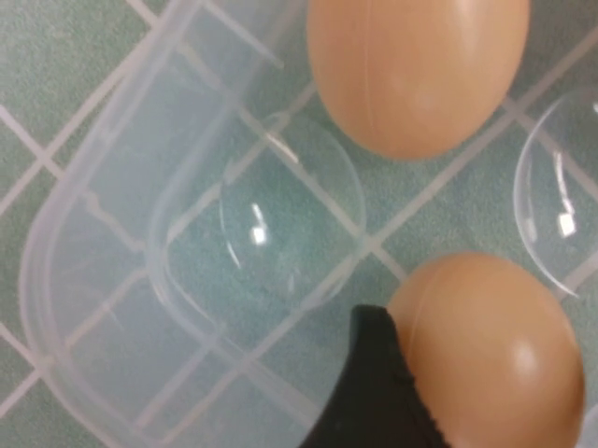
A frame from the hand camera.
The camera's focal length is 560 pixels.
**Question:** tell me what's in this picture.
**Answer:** a clear plastic tray with round hollows holds two brown eggs on a green surface with pale grid lines, and a dark gripper part pokes in at the bottom.

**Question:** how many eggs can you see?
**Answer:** two eggs

**Question:** Checking: how far is the spot @ 94,234 from the spot at 242,399 in millimeters? Reply in plain English.
**Answer:** Estimated: 59 millimetres.

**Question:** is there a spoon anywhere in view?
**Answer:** no, there's no spoon in view.

